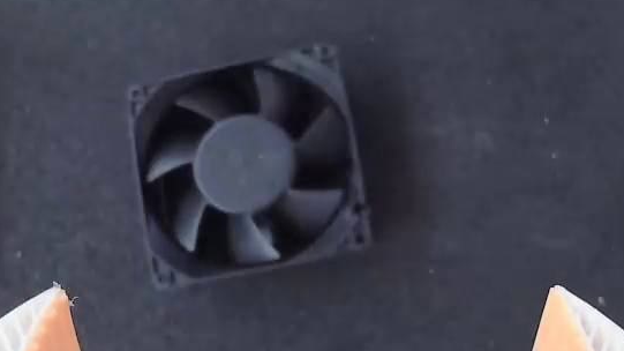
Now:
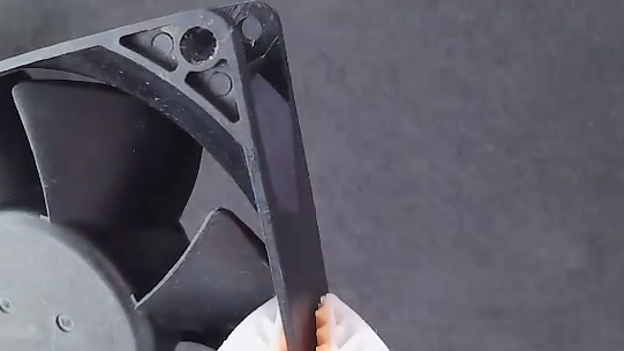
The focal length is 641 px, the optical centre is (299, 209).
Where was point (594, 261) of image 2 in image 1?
[508, 143]
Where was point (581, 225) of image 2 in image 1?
[487, 110]
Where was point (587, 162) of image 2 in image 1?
[481, 49]
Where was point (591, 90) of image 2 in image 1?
out of view
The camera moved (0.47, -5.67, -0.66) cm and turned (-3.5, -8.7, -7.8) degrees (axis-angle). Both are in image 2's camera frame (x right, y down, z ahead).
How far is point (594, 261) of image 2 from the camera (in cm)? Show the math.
In image 1: (508, 143)
Lens distortion: too large to triangulate
Estimated depth ≈ 27.5 cm
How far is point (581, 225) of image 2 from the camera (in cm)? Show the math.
In image 1: (487, 110)
Lens distortion: too large to triangulate
Estimated depth ≈ 27.6 cm
